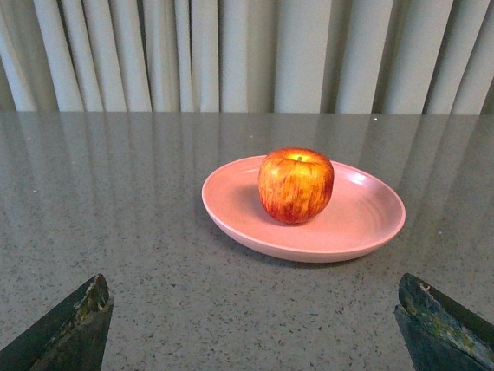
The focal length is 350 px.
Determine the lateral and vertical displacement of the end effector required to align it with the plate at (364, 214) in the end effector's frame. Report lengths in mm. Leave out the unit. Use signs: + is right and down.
(139, 110)

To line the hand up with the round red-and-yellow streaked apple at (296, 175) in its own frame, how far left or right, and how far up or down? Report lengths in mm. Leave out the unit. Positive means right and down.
(59, 55)

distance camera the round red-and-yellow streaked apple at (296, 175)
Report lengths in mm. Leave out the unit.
294

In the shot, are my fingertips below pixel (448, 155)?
yes

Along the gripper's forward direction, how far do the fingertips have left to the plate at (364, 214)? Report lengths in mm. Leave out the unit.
216

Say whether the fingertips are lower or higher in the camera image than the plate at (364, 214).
lower

